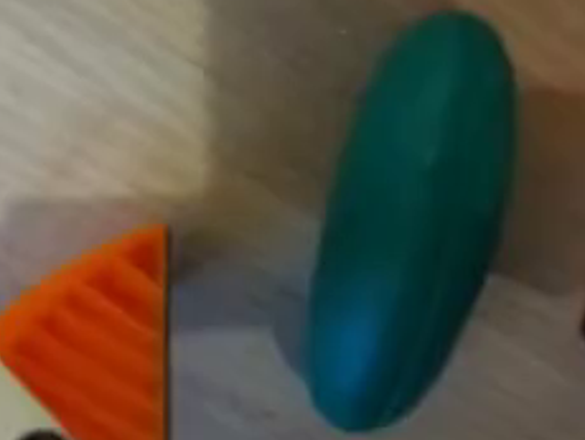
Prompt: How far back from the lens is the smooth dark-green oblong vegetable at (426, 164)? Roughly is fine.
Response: 6 in.

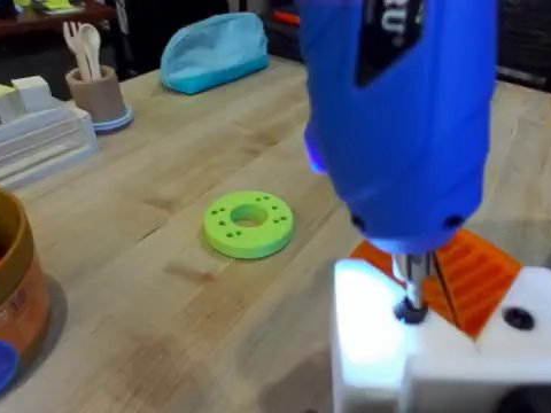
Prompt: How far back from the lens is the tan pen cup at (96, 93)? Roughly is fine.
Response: 21 in.

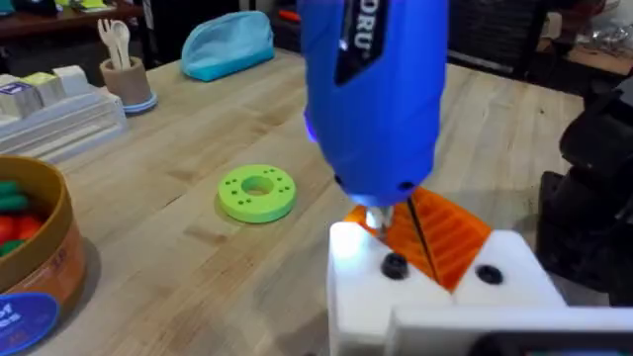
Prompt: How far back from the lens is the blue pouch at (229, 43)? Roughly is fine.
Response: 27 in.

